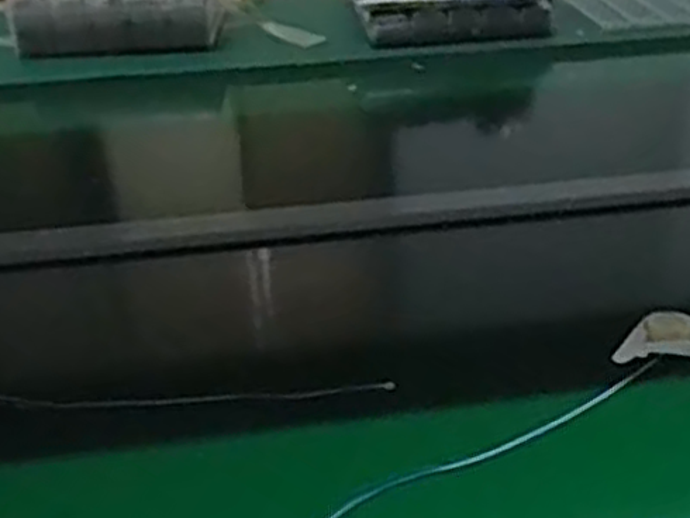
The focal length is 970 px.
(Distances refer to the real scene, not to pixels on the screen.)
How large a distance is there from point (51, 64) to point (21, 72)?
1.72 inches

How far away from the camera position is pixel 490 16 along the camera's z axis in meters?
1.318

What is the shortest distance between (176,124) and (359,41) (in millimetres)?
284

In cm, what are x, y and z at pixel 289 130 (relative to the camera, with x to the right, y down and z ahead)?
(-8.0, -19.0, 149.7)

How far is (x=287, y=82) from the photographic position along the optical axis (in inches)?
55.57

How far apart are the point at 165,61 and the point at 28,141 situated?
0.212 meters

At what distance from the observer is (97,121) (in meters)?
1.386

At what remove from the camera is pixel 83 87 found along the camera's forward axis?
4.357 feet

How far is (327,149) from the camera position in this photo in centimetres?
155.3

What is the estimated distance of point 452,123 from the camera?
1.524 m

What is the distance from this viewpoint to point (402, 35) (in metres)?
1.353

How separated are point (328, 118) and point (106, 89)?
32.5cm

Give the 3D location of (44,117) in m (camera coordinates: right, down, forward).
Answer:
(-0.393, -0.182, 1.351)

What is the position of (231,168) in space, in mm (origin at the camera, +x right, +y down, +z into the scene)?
(-173, -137, 1552)

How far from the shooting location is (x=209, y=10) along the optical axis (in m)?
1.323

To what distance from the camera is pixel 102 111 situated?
1.375m

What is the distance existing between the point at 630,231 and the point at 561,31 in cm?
127.1
